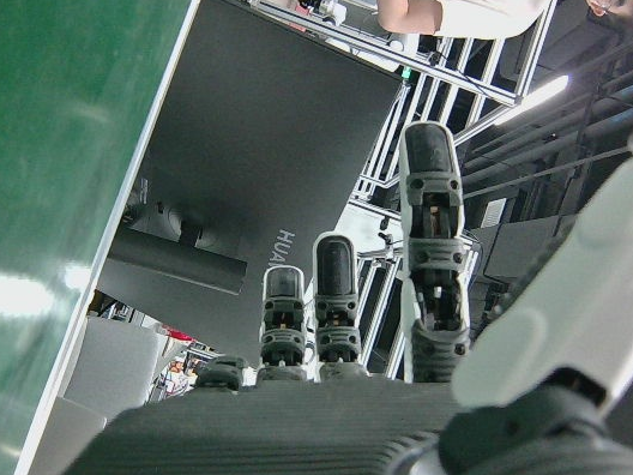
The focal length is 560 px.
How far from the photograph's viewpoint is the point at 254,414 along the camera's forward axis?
0.10 metres

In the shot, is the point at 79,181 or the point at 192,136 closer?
the point at 79,181

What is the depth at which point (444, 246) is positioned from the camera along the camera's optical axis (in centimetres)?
17.5

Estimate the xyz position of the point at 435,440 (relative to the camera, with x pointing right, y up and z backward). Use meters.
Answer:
(0.018, -0.031, -0.086)

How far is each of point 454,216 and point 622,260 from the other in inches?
4.02

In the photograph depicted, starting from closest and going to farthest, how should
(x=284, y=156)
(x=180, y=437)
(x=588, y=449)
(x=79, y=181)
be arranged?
(x=588, y=449), (x=180, y=437), (x=79, y=181), (x=284, y=156)

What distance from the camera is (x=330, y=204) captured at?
0.59 m

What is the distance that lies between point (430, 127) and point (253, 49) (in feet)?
1.19

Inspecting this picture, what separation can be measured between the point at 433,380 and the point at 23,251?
12.2 centimetres

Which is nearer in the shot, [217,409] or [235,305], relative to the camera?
[217,409]

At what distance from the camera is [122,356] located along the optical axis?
186.0 cm

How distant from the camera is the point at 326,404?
9.8 cm

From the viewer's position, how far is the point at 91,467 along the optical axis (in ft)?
0.28

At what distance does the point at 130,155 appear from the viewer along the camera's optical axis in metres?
0.24

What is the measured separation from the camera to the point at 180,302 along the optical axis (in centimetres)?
80.7

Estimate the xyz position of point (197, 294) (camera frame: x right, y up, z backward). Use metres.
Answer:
(-0.169, -0.081, -0.785)

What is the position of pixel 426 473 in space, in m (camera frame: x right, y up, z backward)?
(0.016, -0.034, -0.081)

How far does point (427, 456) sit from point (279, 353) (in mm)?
133

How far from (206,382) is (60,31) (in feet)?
0.33

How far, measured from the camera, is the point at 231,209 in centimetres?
62.9

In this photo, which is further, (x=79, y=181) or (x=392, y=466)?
(x=79, y=181)

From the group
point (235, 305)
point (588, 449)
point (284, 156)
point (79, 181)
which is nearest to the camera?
point (588, 449)

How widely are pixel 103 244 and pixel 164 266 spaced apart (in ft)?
1.19
